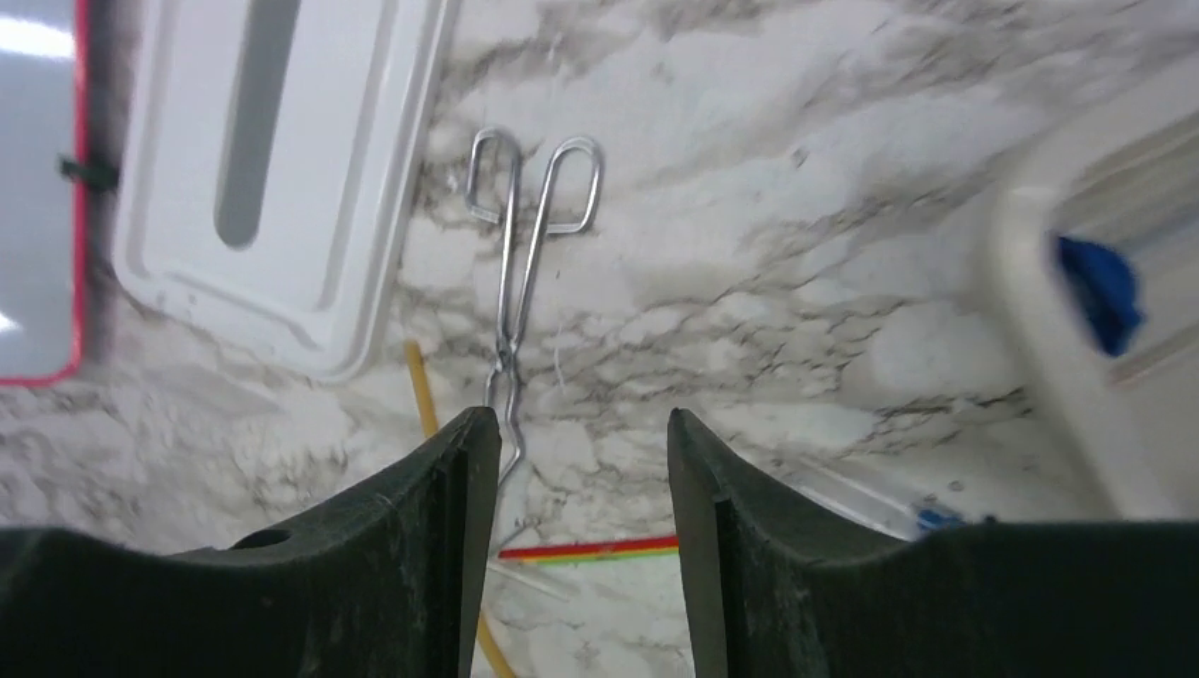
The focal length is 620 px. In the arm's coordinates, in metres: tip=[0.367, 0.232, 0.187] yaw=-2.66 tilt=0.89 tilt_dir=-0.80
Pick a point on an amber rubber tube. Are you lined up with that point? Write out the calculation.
Amber rubber tube: at (413, 356)
Going straight down, the gripper lands at: (705, 368)
Offset right in the picture ≈ -0.168 m
Offset up in the picture ≈ 0.004 m
Picture right, in the arm's axes = (cos(yaw), sin(yaw)) = (cos(-2.66), sin(-2.66)) = (-0.886, -0.463)
Picture up, in the arm's axes = (-sin(yaw), cos(yaw)) = (0.463, -0.886)
Move = offset right × picture right + offset up × picture up = -0.168 × (-0.886, -0.463) + 0.004 × (0.463, -0.886) = (0.151, 0.074) m
Target = tip + move = (0.367, 0.232) + (0.151, 0.074) = (0.518, 0.306) m
Distance to move = √(0.151² + 0.074²) = 0.168 m
Lined up (within 0.02 m)? 0.168 ≥ 0.02, so no
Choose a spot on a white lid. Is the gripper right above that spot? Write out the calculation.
White lid: at (280, 98)
Going straight down, the gripper lands at: (705, 368)
Offset right in the picture ≈ -0.244 m
Offset up in the picture ≈ 0.157 m
Picture right, in the arm's axes = (cos(yaw), sin(yaw)) = (cos(-2.66), sin(-2.66)) = (-0.886, -0.463)
Picture up, in the arm's axes = (-sin(yaw), cos(yaw)) = (0.463, -0.886)
Move = offset right × picture right + offset up × picture up = -0.244 × (-0.886, -0.463) + 0.157 × (0.463, -0.886) = (0.289, -0.026) m
Target = tip + move = (0.367, 0.232) + (0.289, -0.026) = (0.656, 0.206) m
Distance to move = √(0.289² + (-0.026)²) = 0.290 m
Lined up (within 0.02 m)? 0.290 ≥ 0.02, so no
